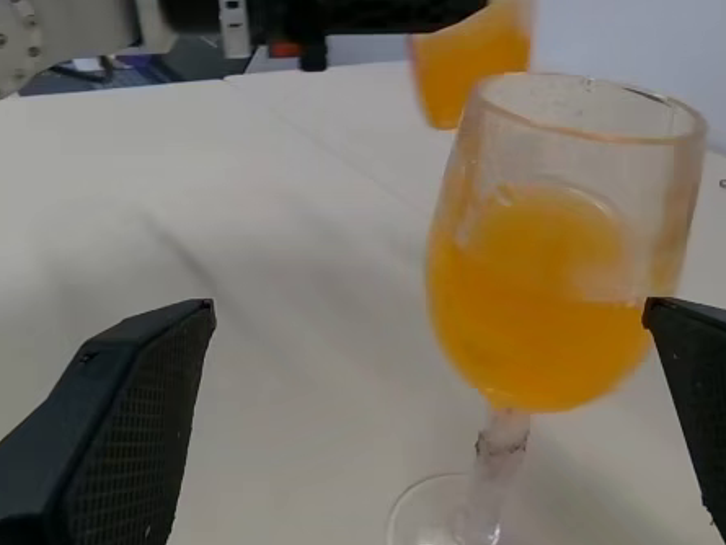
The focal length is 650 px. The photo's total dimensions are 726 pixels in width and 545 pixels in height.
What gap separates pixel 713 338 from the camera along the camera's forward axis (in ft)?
0.28

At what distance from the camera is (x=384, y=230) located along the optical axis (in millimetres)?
460

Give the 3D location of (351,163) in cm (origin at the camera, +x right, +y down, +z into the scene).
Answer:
(-1.0, -9.5, 56.1)

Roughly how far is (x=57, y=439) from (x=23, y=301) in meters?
0.34

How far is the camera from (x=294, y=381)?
32.3 centimetres

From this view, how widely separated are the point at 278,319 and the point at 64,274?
134mm

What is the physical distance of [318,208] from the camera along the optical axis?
48.3 cm

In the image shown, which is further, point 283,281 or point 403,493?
point 283,281

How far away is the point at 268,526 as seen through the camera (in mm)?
251

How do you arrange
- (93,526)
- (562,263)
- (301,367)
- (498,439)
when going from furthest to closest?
(301,367), (498,439), (562,263), (93,526)

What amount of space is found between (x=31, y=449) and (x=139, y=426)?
0.01m

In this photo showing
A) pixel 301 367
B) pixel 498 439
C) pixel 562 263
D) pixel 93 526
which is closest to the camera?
pixel 93 526

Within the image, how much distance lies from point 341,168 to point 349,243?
5.21 inches

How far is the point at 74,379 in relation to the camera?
2.80 inches

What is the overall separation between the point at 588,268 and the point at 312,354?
0.682ft

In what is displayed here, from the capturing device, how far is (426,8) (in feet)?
0.89

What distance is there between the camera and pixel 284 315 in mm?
368

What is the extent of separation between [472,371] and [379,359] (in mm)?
162

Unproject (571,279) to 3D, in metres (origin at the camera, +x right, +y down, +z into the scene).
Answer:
(0.051, 0.002, 0.156)

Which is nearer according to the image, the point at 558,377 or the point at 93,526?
the point at 93,526

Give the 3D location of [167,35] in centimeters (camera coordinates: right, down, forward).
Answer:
(-8.8, -10.7, 28.6)

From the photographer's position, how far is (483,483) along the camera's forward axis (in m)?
0.24

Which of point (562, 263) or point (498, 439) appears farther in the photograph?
point (498, 439)
